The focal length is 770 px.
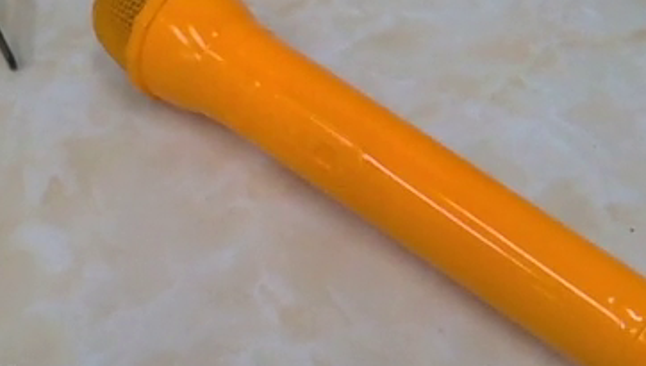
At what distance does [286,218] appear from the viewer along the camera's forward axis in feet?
0.876

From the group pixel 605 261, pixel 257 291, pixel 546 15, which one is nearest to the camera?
pixel 605 261

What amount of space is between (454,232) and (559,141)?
85 mm

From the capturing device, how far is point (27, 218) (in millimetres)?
263

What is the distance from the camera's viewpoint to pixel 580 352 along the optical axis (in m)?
0.222

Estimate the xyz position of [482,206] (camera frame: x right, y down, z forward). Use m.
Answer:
(0.046, 0.007, 0.232)

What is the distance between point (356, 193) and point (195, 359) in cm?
7.2

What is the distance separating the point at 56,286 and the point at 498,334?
14.3 cm

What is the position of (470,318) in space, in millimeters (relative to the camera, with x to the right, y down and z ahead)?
(46, 43, 245)

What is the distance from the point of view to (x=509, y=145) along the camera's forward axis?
0.962ft

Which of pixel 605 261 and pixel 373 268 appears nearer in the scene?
pixel 605 261

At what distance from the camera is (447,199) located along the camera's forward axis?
23.4cm

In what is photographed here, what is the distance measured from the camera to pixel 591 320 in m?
0.217

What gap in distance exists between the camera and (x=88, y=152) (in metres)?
0.283

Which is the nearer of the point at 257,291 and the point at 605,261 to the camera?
the point at 605,261

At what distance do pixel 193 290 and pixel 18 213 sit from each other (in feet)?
0.233

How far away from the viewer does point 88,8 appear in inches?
13.24

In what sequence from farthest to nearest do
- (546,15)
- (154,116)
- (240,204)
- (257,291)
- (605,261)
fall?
(546,15) > (154,116) > (240,204) > (257,291) > (605,261)

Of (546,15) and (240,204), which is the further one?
(546,15)

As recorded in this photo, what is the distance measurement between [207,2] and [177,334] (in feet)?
0.370

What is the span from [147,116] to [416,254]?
0.388ft

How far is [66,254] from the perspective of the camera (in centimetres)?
25.4

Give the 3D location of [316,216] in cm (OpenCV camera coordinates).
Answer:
(-0.3, 1.2, 26.8)
